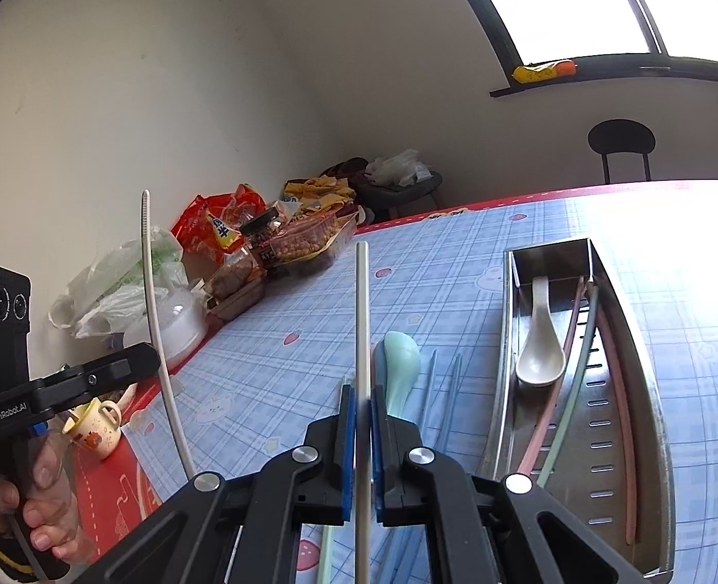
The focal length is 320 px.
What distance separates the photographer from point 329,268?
581 millimetres

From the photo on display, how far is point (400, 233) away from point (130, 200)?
0.753 m

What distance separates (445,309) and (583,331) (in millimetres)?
146

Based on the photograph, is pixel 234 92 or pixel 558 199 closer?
pixel 558 199

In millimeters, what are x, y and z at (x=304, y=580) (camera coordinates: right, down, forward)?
(-35, 177, 132)

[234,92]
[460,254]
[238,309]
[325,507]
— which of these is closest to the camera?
[325,507]

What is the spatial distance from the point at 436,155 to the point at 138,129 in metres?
1.105

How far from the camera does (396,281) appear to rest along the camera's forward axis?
42.0 cm

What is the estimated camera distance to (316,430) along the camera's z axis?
0.092 meters

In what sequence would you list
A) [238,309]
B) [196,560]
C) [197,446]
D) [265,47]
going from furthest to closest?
[265,47] → [238,309] → [197,446] → [196,560]

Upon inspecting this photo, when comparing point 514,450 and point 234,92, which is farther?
point 234,92

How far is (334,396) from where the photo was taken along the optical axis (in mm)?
280

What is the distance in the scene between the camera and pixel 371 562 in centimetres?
13.3

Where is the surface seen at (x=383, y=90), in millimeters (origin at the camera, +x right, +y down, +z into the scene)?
(102, -848, 1134)

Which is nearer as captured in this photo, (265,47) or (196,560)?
(196,560)

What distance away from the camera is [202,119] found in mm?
878

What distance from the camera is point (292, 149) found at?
1199 millimetres

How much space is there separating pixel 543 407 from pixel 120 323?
0.741 metres

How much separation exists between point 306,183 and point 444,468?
3.822ft

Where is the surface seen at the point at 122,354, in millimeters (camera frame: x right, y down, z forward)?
(-122, 30, 127)

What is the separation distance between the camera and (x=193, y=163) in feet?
2.838

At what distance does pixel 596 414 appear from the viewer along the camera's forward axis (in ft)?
0.479

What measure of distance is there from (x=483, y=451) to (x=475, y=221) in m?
0.394
